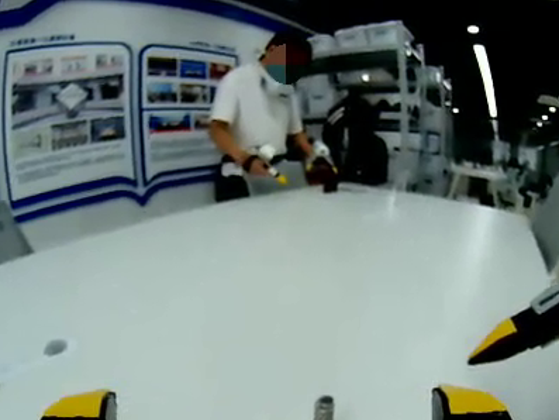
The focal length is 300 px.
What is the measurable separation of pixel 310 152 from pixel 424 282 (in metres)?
1.223

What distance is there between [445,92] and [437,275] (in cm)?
334.8

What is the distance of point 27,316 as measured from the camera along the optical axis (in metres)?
0.367

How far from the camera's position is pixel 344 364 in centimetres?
30.6

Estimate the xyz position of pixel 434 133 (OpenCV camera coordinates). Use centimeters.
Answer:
(178.4, -94.2, 307.7)

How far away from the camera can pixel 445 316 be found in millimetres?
388

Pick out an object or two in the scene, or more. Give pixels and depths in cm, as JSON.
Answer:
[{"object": "person", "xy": [264, 117], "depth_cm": 143.9}]

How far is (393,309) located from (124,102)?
2.144 meters

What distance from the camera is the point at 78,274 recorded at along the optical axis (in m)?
0.551

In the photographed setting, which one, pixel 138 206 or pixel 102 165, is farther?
pixel 138 206

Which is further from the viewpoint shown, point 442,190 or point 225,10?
point 442,190

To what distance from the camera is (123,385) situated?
0.849 ft

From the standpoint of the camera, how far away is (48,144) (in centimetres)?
148.0

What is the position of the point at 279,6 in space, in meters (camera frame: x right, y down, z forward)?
(0.020, -2.318, 2.814)

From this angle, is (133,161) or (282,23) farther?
(282,23)

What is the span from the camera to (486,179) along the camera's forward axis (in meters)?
4.571

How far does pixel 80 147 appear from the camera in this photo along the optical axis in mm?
1664

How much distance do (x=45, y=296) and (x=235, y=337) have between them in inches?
16.41
